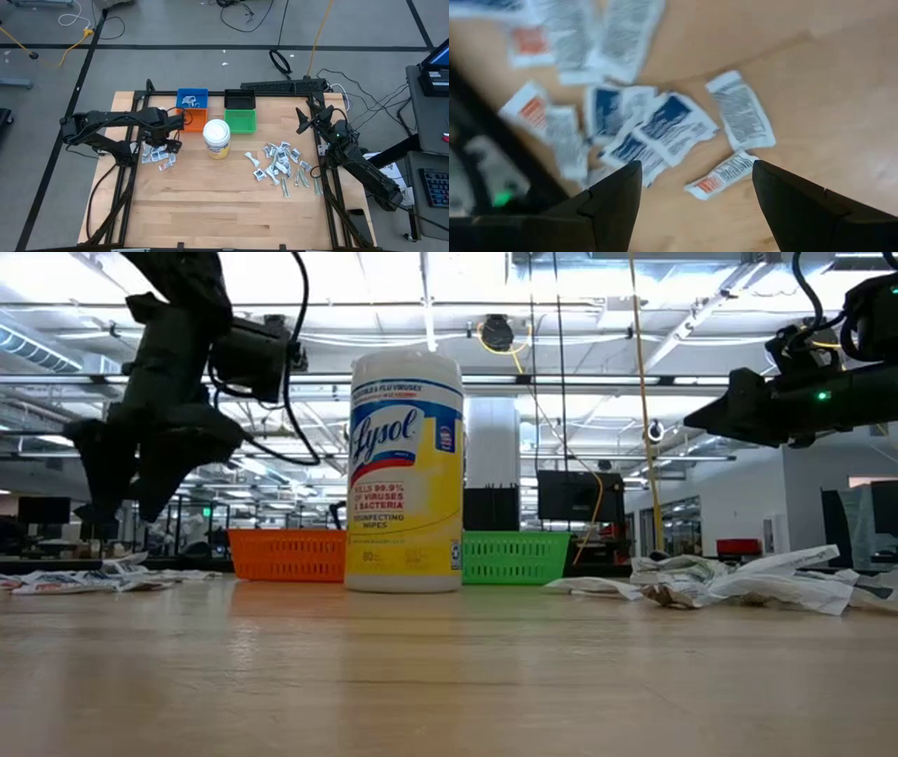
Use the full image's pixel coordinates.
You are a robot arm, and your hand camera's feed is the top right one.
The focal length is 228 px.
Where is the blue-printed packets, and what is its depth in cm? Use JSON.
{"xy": [658, 129], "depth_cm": 15.9}
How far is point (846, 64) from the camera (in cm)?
13.5
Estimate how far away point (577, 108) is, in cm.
15.5
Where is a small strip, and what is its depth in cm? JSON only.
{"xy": [721, 174], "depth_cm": 17.9}
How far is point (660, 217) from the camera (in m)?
0.210
